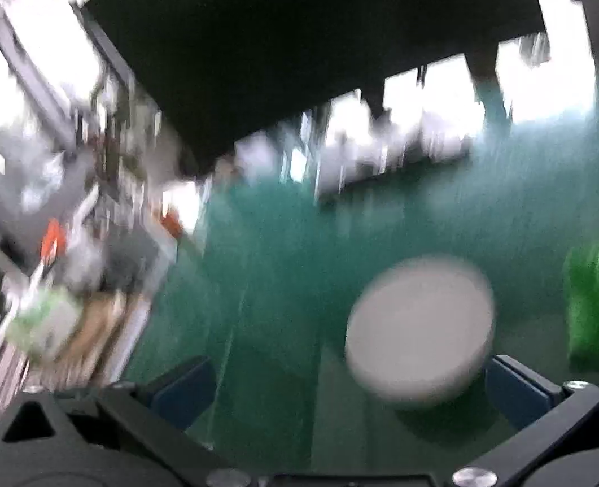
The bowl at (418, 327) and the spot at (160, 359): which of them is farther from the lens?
spot at (160, 359)
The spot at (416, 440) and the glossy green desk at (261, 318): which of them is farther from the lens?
glossy green desk at (261, 318)
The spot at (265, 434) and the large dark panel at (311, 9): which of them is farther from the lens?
large dark panel at (311, 9)
